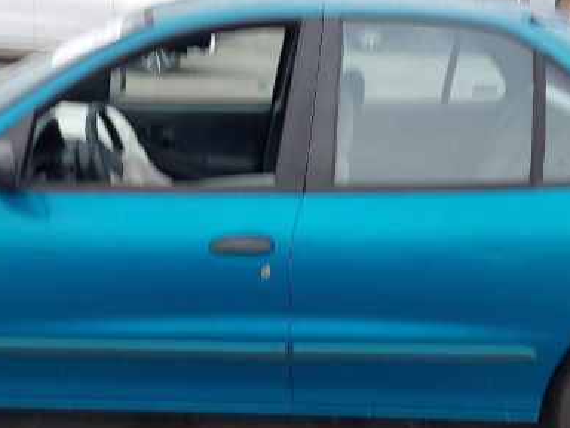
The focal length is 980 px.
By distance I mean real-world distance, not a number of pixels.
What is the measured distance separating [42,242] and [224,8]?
3.15 ft

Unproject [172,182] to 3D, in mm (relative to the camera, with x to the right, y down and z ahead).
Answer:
(-372, -105, 3270)

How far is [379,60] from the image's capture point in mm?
3330

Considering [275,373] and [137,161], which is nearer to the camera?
[275,373]

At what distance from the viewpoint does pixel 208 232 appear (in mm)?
2959

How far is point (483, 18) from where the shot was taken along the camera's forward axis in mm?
3175

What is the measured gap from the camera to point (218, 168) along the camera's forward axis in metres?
3.99

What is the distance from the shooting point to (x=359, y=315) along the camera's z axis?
118 inches

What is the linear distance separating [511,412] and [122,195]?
142 cm

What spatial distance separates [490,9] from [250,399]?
1.49 m

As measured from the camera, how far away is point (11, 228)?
297 centimetres

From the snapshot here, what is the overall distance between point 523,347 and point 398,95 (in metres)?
0.98

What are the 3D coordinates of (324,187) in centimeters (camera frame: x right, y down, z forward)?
(12, -8, 301)

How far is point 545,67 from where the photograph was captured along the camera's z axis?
10.2 ft

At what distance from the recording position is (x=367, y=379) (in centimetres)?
308

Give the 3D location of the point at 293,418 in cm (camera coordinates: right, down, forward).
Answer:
(3, 77, 369)

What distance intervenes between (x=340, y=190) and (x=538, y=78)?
0.72m

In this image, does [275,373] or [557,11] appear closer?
[275,373]

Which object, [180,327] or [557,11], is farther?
[557,11]

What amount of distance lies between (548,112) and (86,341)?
1.60 m

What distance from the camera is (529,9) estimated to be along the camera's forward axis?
136 inches
